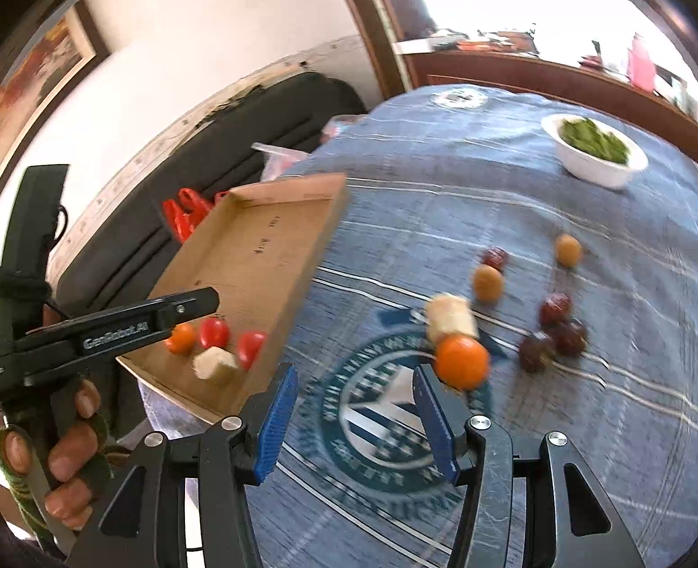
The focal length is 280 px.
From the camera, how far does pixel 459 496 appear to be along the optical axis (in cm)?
11.9

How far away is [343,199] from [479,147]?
21.8 cm

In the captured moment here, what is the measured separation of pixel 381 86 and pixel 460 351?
4.961ft

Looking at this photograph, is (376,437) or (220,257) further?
(220,257)

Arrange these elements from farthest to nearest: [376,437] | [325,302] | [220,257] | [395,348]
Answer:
[220,257] → [325,302] → [395,348] → [376,437]

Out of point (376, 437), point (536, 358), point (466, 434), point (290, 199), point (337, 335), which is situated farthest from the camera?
point (290, 199)

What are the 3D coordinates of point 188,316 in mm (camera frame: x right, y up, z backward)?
(-98, -18, -149)

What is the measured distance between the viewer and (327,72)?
1172 millimetres

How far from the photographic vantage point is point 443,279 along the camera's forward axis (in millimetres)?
223

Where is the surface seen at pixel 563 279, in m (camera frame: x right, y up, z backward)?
(0.177, 0.006, -0.180)

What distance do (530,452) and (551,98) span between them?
0.899 m

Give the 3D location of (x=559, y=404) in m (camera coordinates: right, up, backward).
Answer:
(0.136, -0.076, -0.129)

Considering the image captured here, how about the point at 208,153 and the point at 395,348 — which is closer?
the point at 395,348

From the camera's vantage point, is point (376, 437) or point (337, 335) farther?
point (337, 335)

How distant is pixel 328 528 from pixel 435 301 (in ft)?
0.561

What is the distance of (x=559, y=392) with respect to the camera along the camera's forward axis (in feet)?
0.437

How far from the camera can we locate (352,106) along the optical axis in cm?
114.9

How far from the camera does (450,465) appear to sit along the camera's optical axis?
0.204ft

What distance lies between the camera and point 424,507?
4.80 inches

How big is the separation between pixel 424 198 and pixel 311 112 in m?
1.058

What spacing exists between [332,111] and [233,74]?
0.553 metres

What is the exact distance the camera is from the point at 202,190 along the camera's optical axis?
3.265 ft

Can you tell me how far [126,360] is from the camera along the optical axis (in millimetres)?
233
